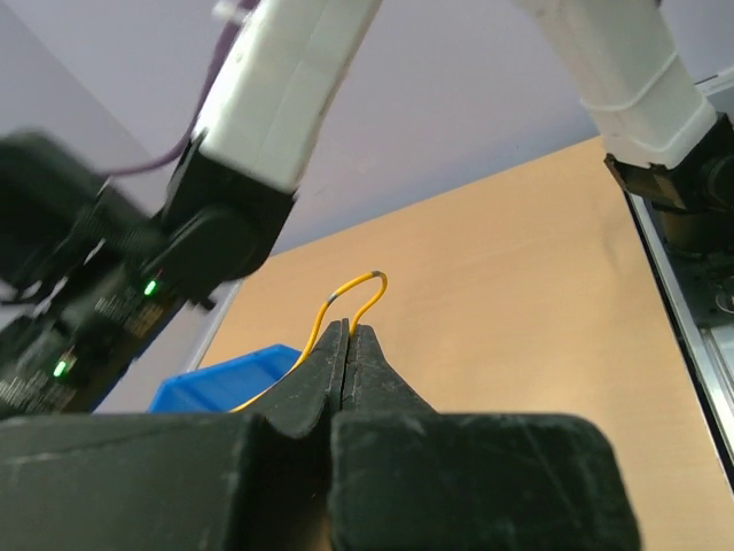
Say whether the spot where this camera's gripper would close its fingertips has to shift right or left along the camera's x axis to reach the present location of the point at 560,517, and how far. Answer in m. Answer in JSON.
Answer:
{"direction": "right", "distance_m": 0.019}

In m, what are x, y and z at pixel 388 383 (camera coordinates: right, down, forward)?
(0.004, 0.021, 0.092)

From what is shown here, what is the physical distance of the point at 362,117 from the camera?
728 millimetres

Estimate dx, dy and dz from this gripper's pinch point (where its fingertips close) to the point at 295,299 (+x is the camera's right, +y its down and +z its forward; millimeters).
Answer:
(-124, 13, 627)

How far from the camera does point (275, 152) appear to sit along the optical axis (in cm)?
22.7

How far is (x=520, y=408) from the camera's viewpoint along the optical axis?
16.65 inches

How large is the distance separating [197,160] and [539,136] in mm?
621

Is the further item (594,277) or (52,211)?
(594,277)

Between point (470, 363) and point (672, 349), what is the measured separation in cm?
18.7

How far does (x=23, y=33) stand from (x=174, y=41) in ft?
0.811

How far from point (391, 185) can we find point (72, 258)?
0.635 meters

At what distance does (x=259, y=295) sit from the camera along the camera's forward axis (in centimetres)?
85.4

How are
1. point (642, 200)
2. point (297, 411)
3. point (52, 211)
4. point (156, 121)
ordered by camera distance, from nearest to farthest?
point (297, 411)
point (52, 211)
point (642, 200)
point (156, 121)

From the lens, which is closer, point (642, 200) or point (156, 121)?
point (642, 200)

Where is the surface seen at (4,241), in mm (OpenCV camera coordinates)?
(-169, -19, 204)

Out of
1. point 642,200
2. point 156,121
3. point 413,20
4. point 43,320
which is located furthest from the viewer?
point 156,121

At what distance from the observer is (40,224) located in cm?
20.8

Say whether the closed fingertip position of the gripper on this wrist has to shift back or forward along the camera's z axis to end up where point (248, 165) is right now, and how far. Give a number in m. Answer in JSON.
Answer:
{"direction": "forward", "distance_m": 0.074}

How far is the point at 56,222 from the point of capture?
0.210 metres

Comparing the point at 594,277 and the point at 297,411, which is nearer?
the point at 297,411

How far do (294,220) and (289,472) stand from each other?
34.60 inches

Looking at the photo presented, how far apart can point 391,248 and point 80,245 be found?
0.540 meters

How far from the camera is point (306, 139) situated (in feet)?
0.764

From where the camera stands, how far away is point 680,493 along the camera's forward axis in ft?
1.032

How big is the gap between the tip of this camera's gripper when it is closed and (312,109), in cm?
13.4

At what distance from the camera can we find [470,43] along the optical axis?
62.5cm

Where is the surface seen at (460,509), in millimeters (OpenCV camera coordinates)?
(6, 15, 30)
